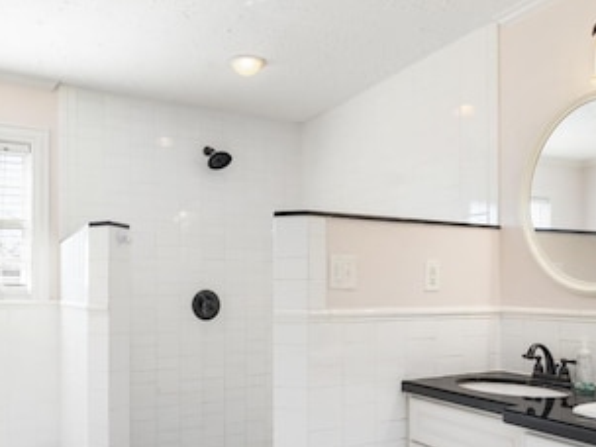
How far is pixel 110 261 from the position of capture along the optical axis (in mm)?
2318

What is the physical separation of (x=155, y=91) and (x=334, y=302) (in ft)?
6.51

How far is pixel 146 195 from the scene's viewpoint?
345cm

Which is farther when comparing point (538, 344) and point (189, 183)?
point (189, 183)

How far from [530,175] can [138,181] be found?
7.25 ft

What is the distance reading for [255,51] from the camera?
2902 millimetres

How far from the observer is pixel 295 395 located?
1.97 metres

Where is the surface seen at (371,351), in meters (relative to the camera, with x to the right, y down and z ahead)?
(0.27, 0.50, 2.12)

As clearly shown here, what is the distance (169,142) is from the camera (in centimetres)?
357

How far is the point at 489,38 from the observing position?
2.68m

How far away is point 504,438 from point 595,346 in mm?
612

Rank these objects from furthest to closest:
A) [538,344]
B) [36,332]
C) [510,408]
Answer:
1. [36,332]
2. [538,344]
3. [510,408]

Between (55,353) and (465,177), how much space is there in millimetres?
2443

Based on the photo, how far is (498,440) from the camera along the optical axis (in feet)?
6.02

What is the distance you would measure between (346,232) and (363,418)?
28.0 inches

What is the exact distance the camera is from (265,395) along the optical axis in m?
3.72

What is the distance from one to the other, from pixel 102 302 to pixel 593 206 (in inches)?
79.2

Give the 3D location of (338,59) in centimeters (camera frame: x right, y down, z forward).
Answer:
(19, -85, 303)

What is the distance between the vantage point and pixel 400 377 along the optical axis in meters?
2.19

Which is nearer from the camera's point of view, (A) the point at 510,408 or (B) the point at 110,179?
(A) the point at 510,408

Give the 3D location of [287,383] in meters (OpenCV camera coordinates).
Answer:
(-0.05, 0.59, 1.99)

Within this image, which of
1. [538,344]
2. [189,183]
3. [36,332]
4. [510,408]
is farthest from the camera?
[189,183]

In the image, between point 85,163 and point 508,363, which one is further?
point 85,163
